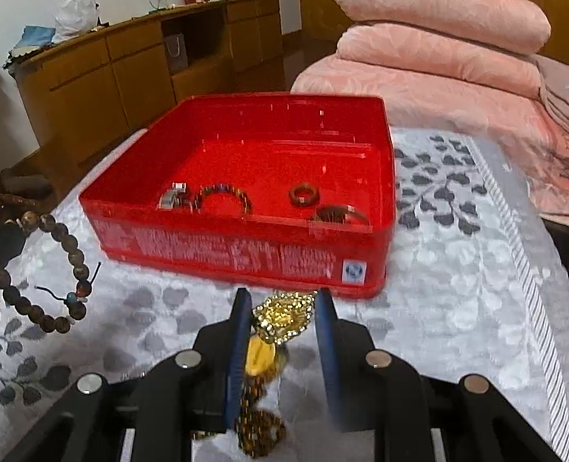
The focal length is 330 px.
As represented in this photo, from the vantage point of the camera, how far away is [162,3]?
1835 millimetres

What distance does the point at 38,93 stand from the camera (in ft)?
3.736

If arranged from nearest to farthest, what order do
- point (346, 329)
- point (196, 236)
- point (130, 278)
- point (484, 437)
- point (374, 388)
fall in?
1. point (484, 437)
2. point (374, 388)
3. point (346, 329)
4. point (196, 236)
5. point (130, 278)

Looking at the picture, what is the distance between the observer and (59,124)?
1.207 meters

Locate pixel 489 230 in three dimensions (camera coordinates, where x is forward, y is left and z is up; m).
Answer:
(0.260, -0.190, -0.001)

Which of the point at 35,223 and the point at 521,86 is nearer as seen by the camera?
the point at 35,223

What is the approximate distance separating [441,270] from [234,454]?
19.6cm

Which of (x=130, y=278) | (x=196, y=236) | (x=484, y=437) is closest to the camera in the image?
(x=484, y=437)

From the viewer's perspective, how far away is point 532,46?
1.900ft

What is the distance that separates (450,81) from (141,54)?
5.018 ft

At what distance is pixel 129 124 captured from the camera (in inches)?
61.90

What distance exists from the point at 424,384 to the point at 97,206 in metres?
0.243

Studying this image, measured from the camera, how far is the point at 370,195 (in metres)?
0.314

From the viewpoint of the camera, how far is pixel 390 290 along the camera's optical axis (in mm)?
226

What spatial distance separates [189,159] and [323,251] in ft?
0.871

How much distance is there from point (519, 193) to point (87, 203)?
1.405 ft

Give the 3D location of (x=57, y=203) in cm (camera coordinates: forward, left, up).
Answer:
(127.8, 108.4, 11.9)

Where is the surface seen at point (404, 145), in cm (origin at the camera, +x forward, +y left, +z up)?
(38.0, -15.0, 10.6)

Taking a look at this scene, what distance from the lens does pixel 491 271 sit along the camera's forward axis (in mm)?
226

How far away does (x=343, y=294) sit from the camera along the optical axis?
0.729 ft

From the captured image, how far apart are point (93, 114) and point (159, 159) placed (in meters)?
1.389

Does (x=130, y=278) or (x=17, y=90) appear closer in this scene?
(x=130, y=278)

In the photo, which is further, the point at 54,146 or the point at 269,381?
the point at 54,146
